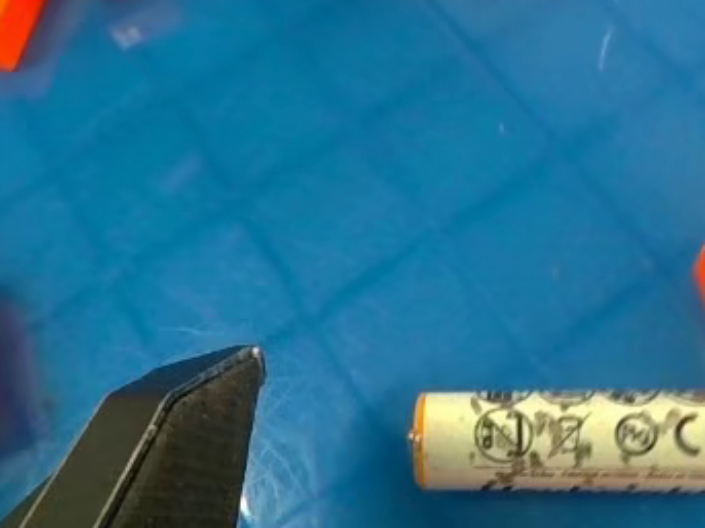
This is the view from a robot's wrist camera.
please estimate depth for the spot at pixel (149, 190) approx. 14.9cm
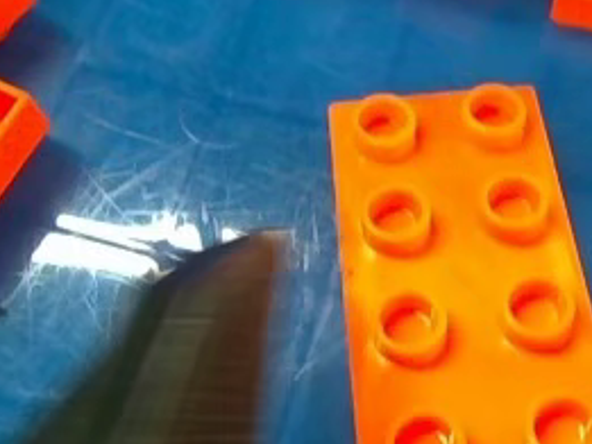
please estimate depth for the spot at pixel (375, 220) approx. 12.8cm
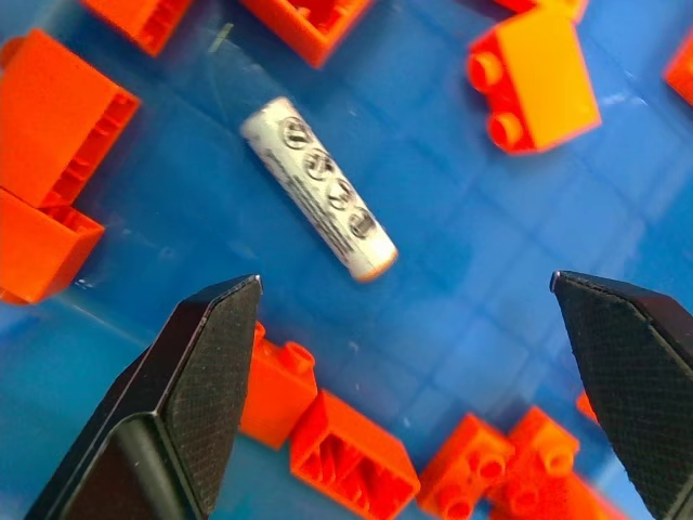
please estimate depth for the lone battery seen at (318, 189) approx. 11.5cm
